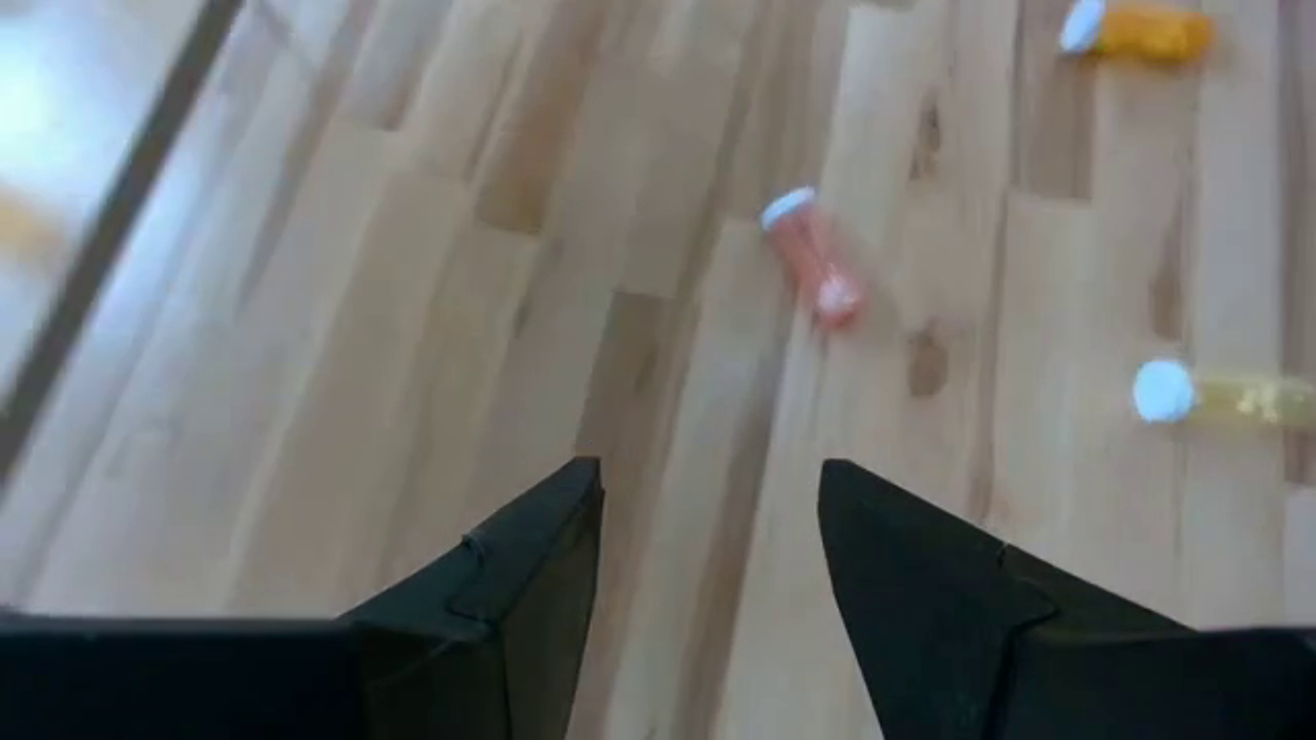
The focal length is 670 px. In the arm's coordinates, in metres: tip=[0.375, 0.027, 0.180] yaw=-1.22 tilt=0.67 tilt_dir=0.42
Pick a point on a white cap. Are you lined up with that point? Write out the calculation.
White cap: pixel (1162, 383)
Where the gripper would land if lowered vertically: (711, 555)
Offset right in the image ~ 0.197 m
Offset up in the image ~ 0.071 m
Image right, in the arm's axes = (cos(yaw), sin(yaw)) = (cos(-1.22), sin(-1.22)) = (0.344, -0.939)
Image up, in the arm's axes = (-sin(yaw), cos(yaw)) = (0.939, 0.344)
Move = offset right * image right + offset up * image up = 0.197 * (0.344, -0.939) + 0.071 * (0.939, 0.344) = (0.134, -0.161) m
Goal = tip + move = (0.375, 0.027) + (0.134, -0.161) = (0.509, -0.134) m
Length of the move = sqrt(0.134**2 + (-0.161)**2) = 0.209 m
Lined up (within 0.02 m)? 0.209 >= 0.02, so no
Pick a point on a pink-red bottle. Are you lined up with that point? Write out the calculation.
Pink-red bottle: pixel (796, 225)
Where the gripper would land if lowered vertically: (711, 555)
Offset right in the image ~ 0.044 m
Offset up in the image ~ 0.155 m
Image right, in the arm's axes = (cos(yaw), sin(yaw)) = (cos(-1.22), sin(-1.22)) = (0.344, -0.939)
Image up, in the arm's axes = (-sin(yaw), cos(yaw)) = (0.939, 0.344)
Move = offset right * image right + offset up * image up = 0.044 * (0.344, -0.939) + 0.155 * (0.939, 0.344) = (0.161, 0.012) m
Goal = tip + move = (0.375, 0.027) + (0.161, 0.012) = (0.536, 0.039) m
Length of the move = sqrt(0.161**2 + 0.012**2) = 0.161 m
Lined up (within 0.02 m)? 0.161 >= 0.02, so no
